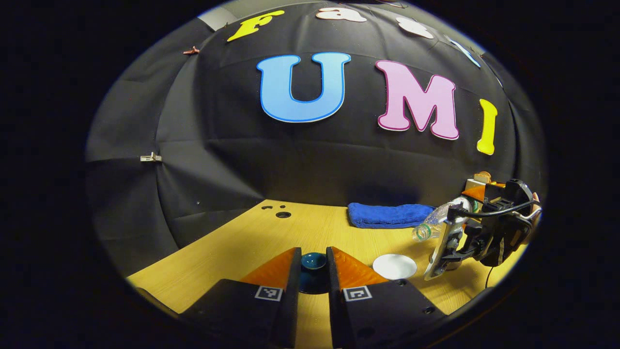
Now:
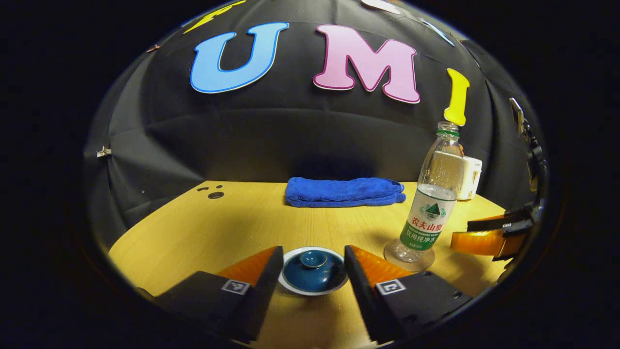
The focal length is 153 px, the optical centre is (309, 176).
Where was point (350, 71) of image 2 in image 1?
[406, 113]
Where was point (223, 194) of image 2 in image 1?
[289, 213]
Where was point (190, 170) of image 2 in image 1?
[251, 188]
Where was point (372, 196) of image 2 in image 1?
[418, 219]
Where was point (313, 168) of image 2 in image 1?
[370, 195]
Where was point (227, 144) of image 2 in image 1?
[297, 169]
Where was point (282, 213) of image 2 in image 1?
[350, 232]
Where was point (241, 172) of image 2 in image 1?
[305, 195]
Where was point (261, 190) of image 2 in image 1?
[324, 212]
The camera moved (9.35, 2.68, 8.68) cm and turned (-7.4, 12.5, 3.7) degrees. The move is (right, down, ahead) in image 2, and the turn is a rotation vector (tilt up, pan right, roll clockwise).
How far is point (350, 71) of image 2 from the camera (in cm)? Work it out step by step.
Match in image 1: (406, 113)
Lens distortion: too large to triangulate
Depth by eye ≈ 31.6 cm
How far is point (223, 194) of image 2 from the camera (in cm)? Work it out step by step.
Match in image 1: (289, 213)
Lens distortion: too large to triangulate
Depth by eye ≈ 42.0 cm
